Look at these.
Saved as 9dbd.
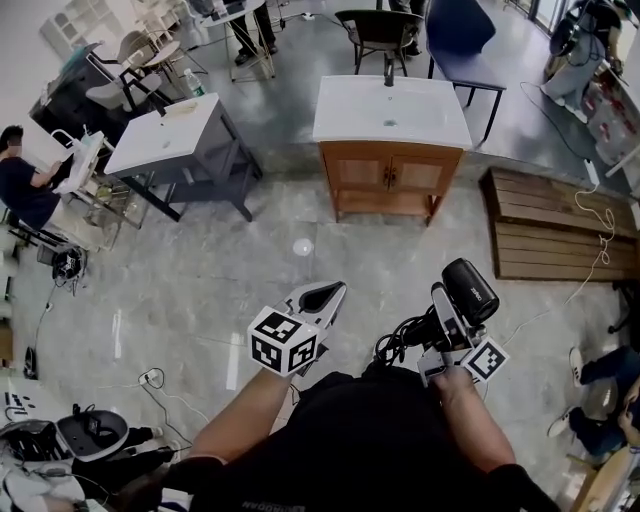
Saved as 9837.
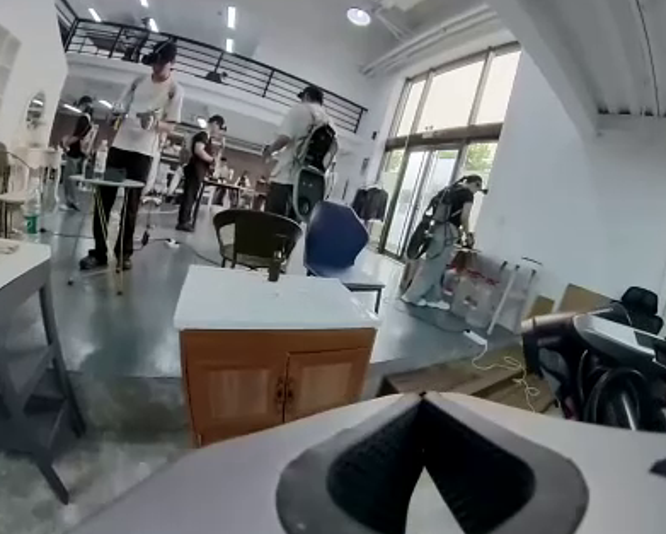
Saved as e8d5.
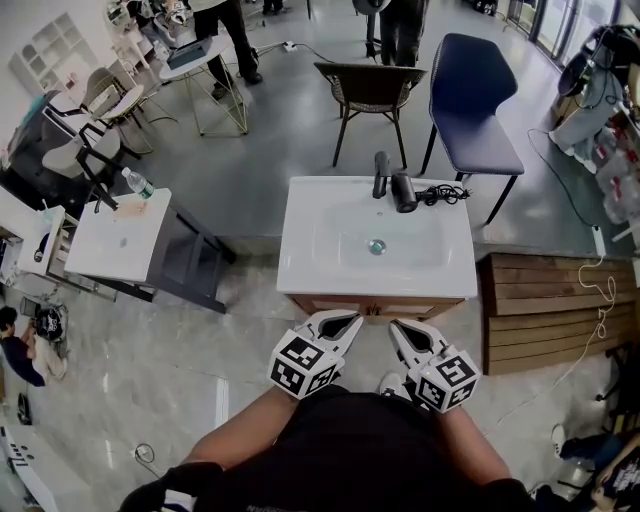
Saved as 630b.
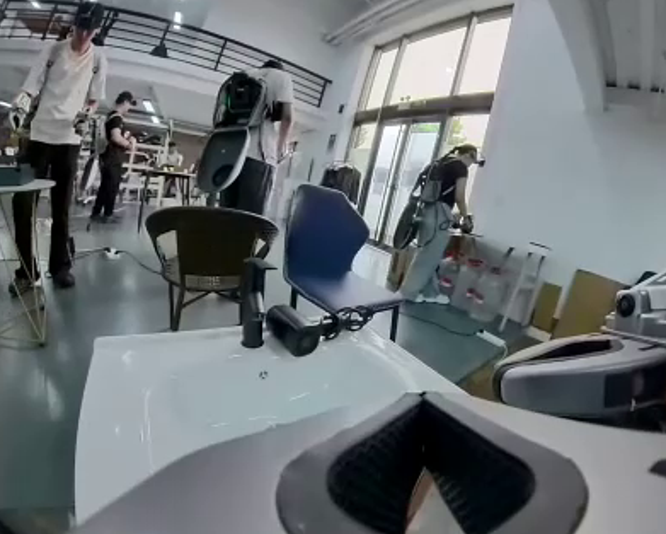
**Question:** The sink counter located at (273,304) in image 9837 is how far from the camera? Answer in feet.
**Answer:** 2.7

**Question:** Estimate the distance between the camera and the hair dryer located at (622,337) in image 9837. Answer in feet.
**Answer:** 0.4

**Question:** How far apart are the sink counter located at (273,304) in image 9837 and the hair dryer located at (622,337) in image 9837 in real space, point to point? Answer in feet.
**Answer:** 2.7

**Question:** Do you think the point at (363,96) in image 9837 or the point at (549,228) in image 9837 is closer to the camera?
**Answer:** point at (549,228) in image 9837

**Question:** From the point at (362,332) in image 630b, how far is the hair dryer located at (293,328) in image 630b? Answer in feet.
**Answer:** 0.7

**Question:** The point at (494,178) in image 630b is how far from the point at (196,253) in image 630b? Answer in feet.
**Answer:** 9.4

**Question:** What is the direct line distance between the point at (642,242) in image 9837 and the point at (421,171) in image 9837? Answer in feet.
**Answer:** 12.8

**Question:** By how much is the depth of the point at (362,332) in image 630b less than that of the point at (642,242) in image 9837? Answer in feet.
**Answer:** 1.8

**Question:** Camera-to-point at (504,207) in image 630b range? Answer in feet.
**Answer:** 7.6

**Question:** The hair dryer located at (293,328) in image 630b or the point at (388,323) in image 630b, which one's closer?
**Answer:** hair dryer located at (293,328) in image 630b

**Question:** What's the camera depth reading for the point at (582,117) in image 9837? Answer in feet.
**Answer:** 4.7

